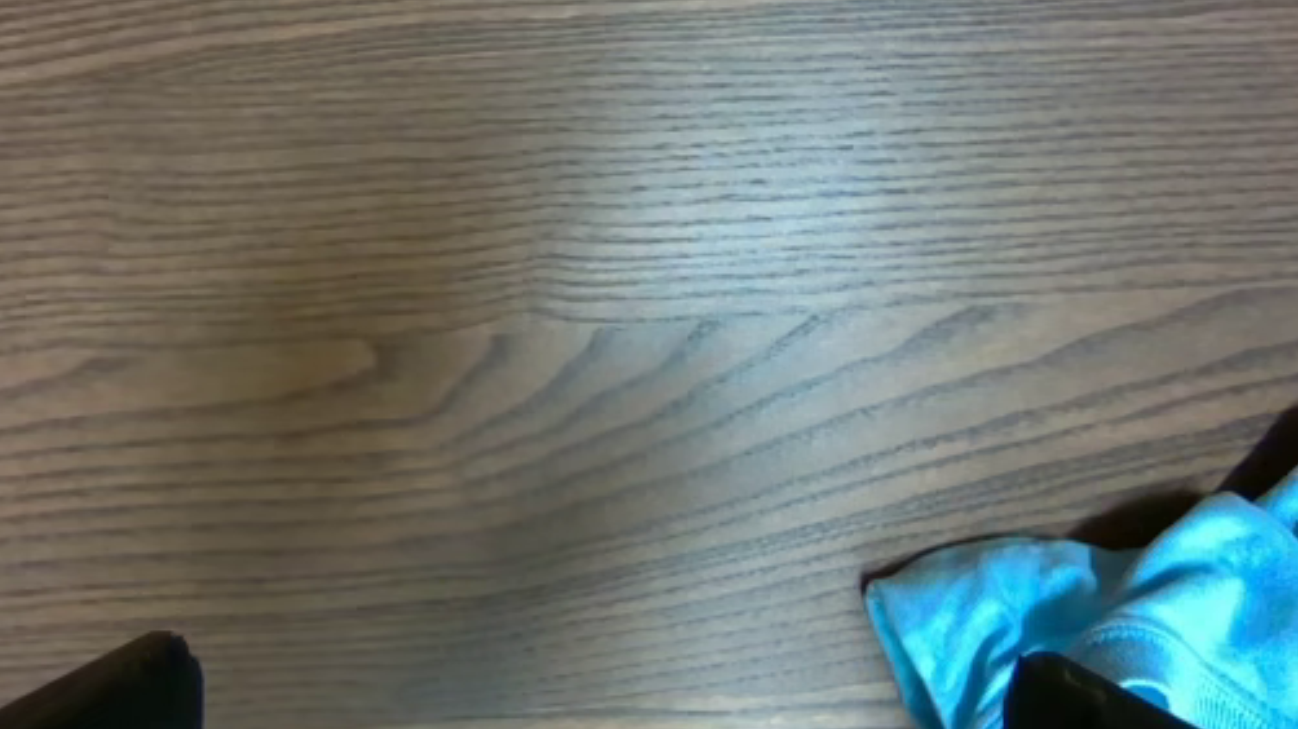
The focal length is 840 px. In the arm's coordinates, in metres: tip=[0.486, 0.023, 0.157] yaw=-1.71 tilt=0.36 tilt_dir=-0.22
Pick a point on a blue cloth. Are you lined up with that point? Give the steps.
Blue cloth: pixel (1257, 624)
Spot straight below the gripper: (589, 446)
Gap right in the image: about 0.185 m
Gap up in the image: about -0.044 m
Image right, in the arm's axes = (cos(yaw), sin(yaw)) = (cos(-1.71), sin(-1.71)) = (-0.139, -0.990)
Image up, in the arm's axes = (-sin(yaw), cos(yaw)) = (0.990, -0.139)
Move = gap right * image right + gap up * image up = 0.185 * (-0.139, -0.990) + (-0.044) * (0.990, -0.139) = (-0.069, -0.177) m
Target = tip + move = (0.486, 0.023) + (-0.069, -0.177) = (0.417, -0.154) m
Distance to move = sqrt((-0.069)^2 + (-0.177)^2) = 0.190 m
Lined up (within 0.02 m)? 0.190 >= 0.02, so no
